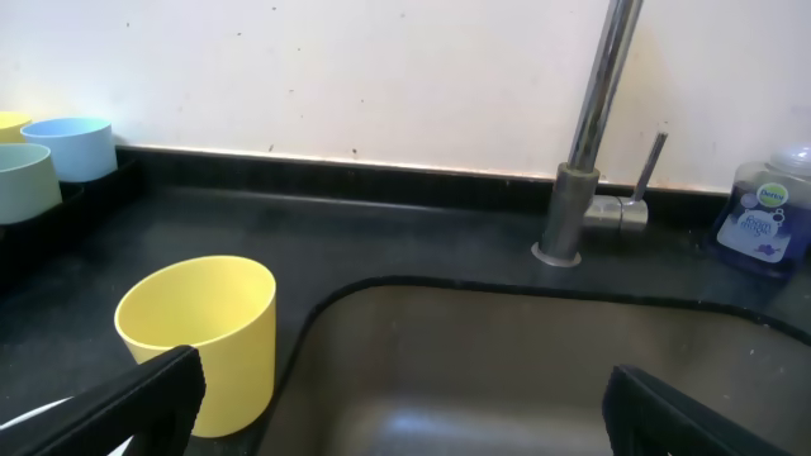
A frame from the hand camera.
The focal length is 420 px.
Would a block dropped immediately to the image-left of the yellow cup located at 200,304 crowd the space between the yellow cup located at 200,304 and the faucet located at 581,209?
no
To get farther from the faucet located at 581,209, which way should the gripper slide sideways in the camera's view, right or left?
left
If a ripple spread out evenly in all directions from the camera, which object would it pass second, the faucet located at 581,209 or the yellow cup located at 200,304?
the faucet
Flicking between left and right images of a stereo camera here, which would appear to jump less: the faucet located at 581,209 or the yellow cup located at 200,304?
the faucet
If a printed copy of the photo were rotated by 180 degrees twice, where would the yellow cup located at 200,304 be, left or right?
left
